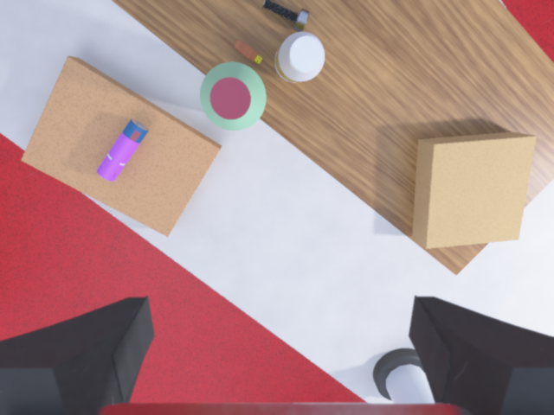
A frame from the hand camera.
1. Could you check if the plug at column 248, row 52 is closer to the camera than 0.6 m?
yes
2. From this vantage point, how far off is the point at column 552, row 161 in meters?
0.468
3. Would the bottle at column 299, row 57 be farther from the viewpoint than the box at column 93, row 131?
no
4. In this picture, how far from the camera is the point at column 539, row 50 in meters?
0.421
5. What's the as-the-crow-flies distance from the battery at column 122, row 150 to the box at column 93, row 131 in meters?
0.045
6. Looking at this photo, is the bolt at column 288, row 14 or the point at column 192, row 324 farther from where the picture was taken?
point at column 192, row 324
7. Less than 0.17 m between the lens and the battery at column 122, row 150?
no
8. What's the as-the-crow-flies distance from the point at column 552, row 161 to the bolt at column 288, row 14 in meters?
0.393
